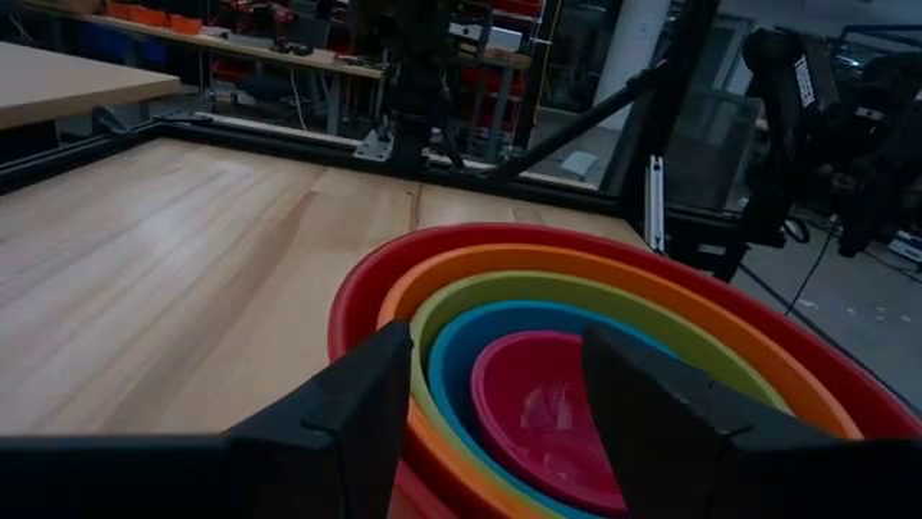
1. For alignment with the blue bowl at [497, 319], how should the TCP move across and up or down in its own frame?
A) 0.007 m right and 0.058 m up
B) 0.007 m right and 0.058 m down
B) 0.007 m right and 0.058 m down
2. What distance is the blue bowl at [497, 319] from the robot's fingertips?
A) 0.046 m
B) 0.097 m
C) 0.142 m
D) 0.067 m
C) 0.142 m
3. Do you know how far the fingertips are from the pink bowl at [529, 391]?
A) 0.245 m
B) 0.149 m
B) 0.149 m
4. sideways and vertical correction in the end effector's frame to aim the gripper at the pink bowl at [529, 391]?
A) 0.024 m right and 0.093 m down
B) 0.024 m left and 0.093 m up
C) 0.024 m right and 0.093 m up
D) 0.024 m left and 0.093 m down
A) 0.024 m right and 0.093 m down
